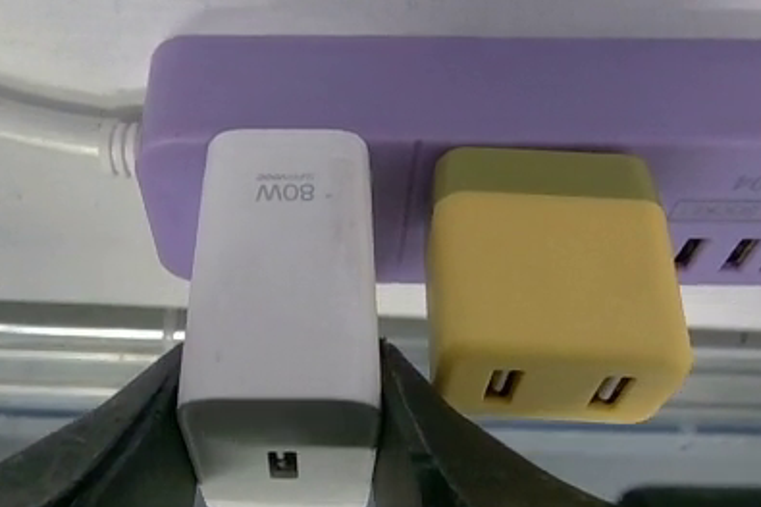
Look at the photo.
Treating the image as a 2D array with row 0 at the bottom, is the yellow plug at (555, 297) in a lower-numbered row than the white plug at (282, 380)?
No.
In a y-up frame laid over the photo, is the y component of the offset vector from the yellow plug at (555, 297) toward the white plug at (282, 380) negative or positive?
Negative.
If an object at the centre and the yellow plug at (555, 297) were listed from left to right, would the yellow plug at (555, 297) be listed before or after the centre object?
After.
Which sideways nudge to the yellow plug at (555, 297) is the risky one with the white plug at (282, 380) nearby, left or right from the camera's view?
Left.
